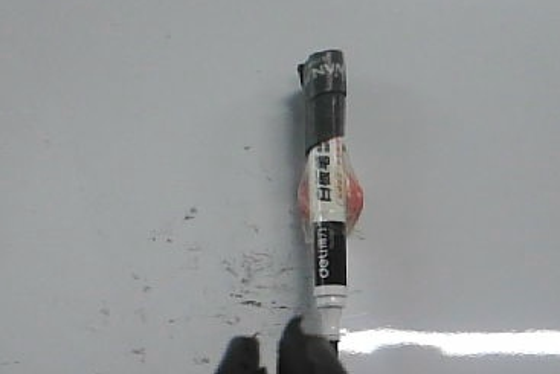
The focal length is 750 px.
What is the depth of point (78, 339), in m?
0.34
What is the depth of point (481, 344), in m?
0.34
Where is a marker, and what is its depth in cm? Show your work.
Pixel: (330, 191)
Opposite edges: (312, 55), (344, 307)
Span in the image = sqrt((344 - 312)^2 + (307 - 55)^2) = 254 px
Actual span: about 11.3 cm
Depth = focal length * actual span / span in the image = 750 * 11.3 / 254 = 33.4 cm
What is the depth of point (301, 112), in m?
0.36
